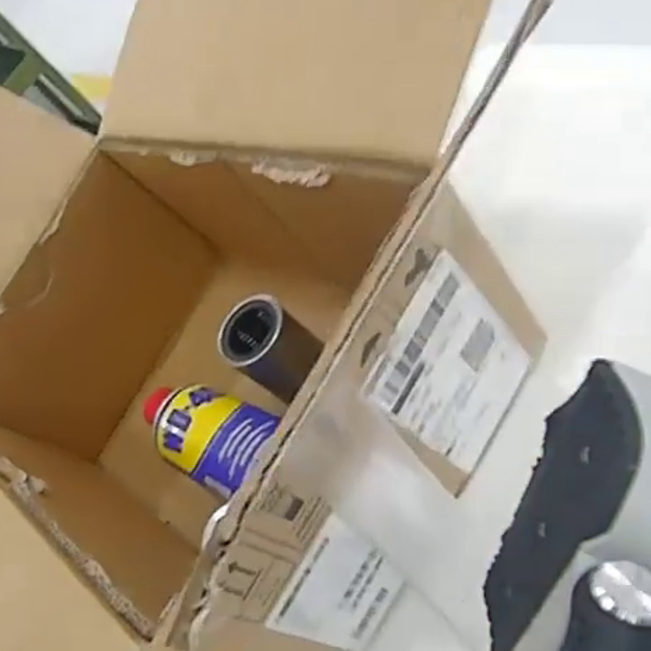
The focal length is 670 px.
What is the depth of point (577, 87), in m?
0.444
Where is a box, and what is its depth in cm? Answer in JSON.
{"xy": [53, 275], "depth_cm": 51.8}
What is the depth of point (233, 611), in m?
0.297
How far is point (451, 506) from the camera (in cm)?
37.7
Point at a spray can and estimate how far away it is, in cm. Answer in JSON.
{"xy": [209, 433], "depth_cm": 42.8}
